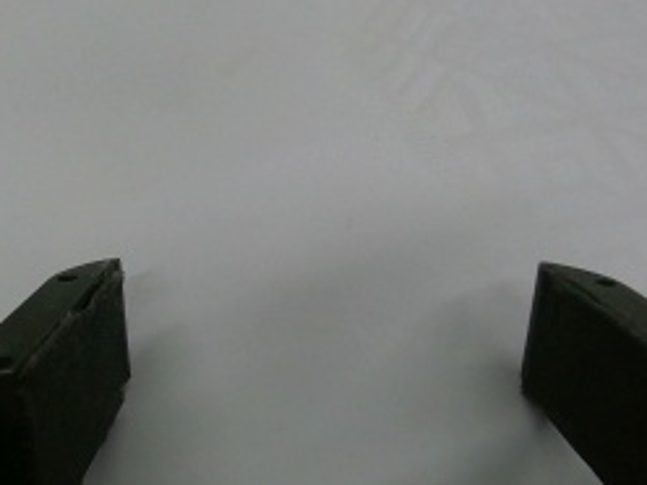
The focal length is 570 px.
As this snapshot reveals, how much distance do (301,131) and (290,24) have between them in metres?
0.040

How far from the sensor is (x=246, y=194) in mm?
133

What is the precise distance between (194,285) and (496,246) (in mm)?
67

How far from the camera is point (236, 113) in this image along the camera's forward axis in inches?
5.71

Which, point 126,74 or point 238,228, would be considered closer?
point 238,228

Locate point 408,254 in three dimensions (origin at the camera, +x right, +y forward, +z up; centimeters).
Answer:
(1.8, 12.7, -0.3)

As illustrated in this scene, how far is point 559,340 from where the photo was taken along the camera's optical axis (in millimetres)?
85

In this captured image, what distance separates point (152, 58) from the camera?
15.4cm

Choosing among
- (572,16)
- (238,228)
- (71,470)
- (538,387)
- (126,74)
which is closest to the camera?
(71,470)

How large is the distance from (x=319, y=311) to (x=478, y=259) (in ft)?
0.122

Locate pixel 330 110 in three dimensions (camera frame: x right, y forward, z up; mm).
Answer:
(1, 147, 34)

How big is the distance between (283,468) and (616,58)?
0.458 ft

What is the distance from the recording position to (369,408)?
0.357 ft

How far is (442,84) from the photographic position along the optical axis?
0.154m

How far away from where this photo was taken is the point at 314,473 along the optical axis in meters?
0.102

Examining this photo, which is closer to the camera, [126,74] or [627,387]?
[627,387]

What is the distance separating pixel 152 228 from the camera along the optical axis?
126 mm

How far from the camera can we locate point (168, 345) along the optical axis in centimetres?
11.2

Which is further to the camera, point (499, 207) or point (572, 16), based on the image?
point (572, 16)

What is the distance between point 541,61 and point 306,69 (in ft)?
0.209

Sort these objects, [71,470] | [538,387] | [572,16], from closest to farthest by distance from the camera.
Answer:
[71,470]
[538,387]
[572,16]

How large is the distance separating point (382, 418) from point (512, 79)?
0.098 metres

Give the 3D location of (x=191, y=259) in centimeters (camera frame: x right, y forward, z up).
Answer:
(-2.9, 12.3, -0.4)
